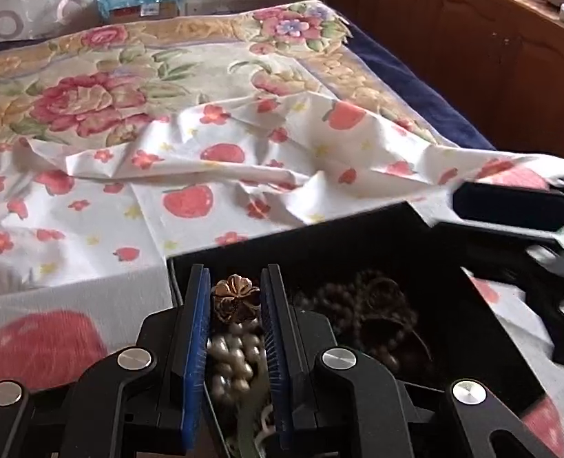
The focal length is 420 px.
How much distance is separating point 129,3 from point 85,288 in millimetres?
1706

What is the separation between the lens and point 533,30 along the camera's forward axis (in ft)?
3.536

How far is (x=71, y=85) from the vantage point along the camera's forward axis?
892 mm

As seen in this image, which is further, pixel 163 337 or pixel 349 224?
pixel 349 224

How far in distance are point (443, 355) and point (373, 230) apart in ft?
0.249

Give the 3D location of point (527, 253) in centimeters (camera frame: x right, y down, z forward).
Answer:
(8.2, 1.0, 12.4)

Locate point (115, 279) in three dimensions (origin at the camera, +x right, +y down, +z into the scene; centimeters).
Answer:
(-9.6, 3.2, 23.2)

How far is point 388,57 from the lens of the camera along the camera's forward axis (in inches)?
44.13

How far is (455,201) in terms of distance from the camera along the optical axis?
0.176 m

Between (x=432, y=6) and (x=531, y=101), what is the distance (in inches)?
22.17

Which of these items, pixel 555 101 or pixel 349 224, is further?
pixel 555 101

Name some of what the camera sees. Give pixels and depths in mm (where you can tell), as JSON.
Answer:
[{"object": "strawberry-print sheet", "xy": [45, 274], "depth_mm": 448}, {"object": "black jewelry box", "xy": [498, 359], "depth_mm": 169}, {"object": "small gold flower-shaped ring", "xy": [234, 297]}]

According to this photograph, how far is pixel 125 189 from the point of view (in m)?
0.650

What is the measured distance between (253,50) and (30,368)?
41.92 inches

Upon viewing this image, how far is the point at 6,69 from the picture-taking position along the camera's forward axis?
90.1 cm

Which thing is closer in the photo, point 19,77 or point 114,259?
point 114,259

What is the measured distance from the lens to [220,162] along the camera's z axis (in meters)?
0.706

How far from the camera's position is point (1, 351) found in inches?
7.34
